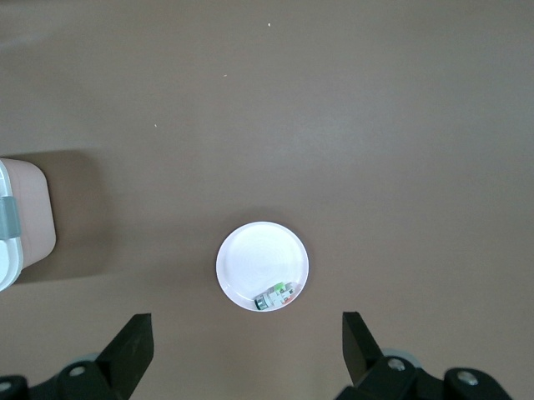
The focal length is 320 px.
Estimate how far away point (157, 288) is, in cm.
66.3
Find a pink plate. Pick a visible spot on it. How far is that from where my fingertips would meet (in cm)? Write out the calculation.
Where the fingertips would meet: pixel (247, 318), depth: about 16.4 cm
Pink plate: pixel (249, 258), depth: about 65.7 cm
Ahead = object depth - fingertip depth = 65.7 - 16.4 = 49.3 cm
Right of the fingertips: about -2.8 cm
Down from the fingertips: about 5.7 cm
Straight-line distance = sqrt(ahead^2 + right^2 + down^2) = sqrt(49.3^2 + (-2.8)^2 + 5.7^2) = 49.7 cm
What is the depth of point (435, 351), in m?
0.684
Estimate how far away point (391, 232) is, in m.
0.659
